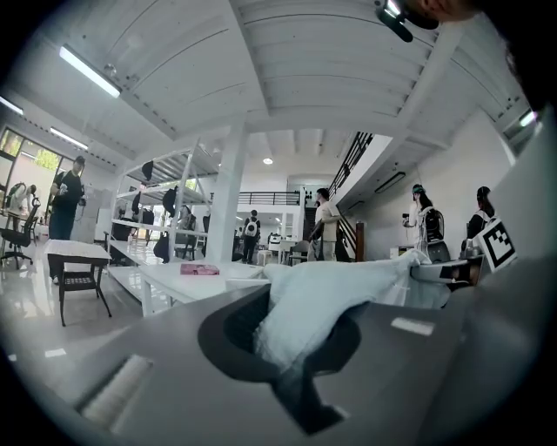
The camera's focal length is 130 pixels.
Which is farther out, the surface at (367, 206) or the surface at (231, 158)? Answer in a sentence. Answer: The surface at (367, 206) is farther.
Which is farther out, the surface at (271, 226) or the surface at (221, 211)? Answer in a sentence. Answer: The surface at (271, 226) is farther.
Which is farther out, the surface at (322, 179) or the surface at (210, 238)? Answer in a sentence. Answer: The surface at (322, 179) is farther.
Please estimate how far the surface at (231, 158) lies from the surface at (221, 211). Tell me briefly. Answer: roughly 0.67 m
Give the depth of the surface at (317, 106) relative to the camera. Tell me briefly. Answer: 1.46 m.
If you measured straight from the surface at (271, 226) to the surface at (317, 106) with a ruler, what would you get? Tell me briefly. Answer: 7.04 m or so.
